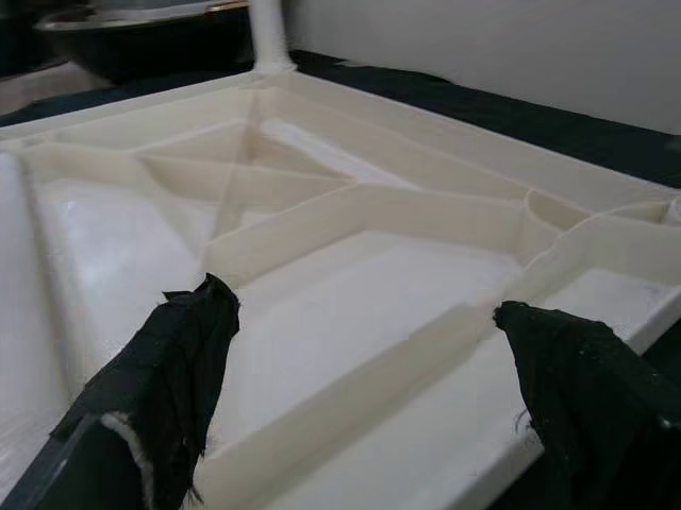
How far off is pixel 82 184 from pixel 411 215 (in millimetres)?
248

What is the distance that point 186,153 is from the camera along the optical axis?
334mm

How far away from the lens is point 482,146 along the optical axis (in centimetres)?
28.6

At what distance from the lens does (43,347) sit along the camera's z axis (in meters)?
0.17

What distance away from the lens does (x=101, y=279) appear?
23.3 cm

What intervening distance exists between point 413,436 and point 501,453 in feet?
0.10

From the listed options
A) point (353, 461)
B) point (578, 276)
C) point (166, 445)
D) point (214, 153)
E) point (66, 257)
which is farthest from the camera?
point (214, 153)

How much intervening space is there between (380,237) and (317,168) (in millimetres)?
103

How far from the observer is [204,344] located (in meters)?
0.08

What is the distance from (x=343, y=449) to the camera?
135 millimetres

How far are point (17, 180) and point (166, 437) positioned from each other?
0.34m

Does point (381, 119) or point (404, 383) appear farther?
point (381, 119)

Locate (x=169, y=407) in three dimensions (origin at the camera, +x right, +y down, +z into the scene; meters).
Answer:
(-0.026, 0.024, 0.068)

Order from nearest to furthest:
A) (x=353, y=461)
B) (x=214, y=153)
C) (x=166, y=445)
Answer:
1. (x=166, y=445)
2. (x=353, y=461)
3. (x=214, y=153)

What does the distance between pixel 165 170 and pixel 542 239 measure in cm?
23.9

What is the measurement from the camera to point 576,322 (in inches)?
3.10

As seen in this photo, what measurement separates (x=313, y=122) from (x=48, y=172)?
214mm

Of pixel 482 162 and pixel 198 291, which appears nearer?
pixel 198 291

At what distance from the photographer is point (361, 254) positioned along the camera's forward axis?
23.5 centimetres

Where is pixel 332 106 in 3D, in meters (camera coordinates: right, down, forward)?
(-0.005, -0.136, 0.393)

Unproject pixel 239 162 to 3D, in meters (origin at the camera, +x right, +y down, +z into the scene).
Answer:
(-0.077, -0.074, 0.339)

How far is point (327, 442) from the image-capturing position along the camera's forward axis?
0.14 metres

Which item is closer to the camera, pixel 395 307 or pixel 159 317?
pixel 159 317
